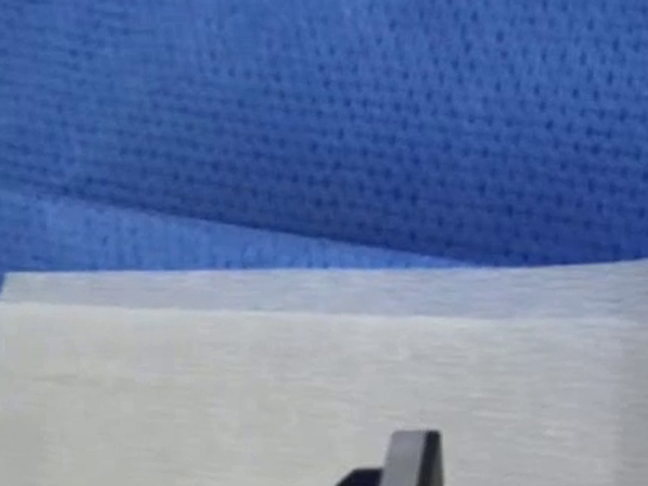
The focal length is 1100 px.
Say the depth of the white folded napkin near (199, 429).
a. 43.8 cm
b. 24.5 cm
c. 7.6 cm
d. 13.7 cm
b.
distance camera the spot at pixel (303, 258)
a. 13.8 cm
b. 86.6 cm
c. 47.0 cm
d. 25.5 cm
d.
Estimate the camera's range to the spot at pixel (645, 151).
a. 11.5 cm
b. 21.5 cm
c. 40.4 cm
b.
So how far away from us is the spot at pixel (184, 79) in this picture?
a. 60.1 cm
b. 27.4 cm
b.
